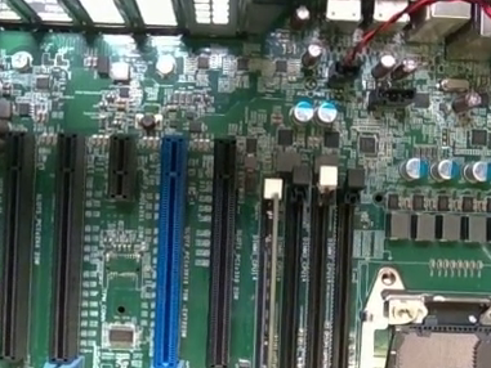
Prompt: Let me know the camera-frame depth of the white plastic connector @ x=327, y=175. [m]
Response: 0.187 metres, roughly.

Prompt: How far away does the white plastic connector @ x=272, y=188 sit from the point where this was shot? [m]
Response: 0.186 metres from the camera.

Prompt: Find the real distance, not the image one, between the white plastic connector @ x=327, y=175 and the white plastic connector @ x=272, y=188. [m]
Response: Around 0.021 metres, point to point.

